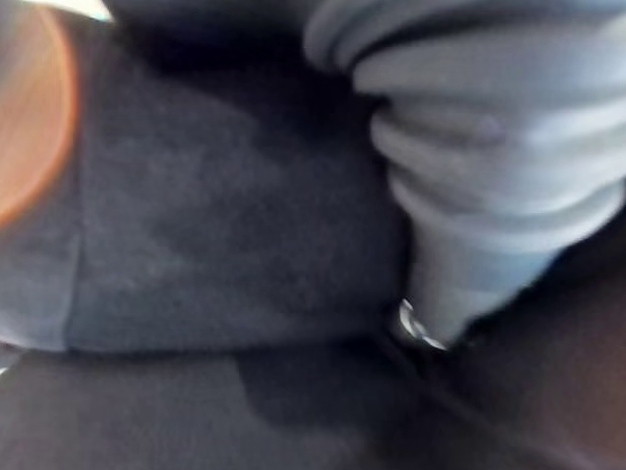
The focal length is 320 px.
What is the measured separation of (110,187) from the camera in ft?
0.274

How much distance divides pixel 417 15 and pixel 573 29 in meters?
0.033

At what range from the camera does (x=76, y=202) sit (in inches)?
3.35

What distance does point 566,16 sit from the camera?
0.069 m

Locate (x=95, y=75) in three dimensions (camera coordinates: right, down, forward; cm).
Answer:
(-5.5, -4.0, 8.3)

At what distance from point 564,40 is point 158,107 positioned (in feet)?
0.306

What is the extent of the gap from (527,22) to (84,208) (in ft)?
0.374

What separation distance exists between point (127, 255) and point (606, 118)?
0.426 feet

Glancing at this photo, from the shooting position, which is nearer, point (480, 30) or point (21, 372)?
point (480, 30)

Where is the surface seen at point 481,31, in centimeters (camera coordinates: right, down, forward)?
(3.9, -4.7, 7.7)

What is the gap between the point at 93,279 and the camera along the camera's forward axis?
0.086 metres

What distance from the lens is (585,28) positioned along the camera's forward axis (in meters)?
0.069

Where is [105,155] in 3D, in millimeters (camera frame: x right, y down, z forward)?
(-53, -20, 84)

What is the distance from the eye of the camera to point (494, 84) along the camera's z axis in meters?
0.081

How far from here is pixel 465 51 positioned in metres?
0.080

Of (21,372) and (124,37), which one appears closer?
(124,37)

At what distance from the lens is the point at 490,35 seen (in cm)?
7.6

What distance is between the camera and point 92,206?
3.33 inches

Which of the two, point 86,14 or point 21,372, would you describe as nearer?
point 86,14
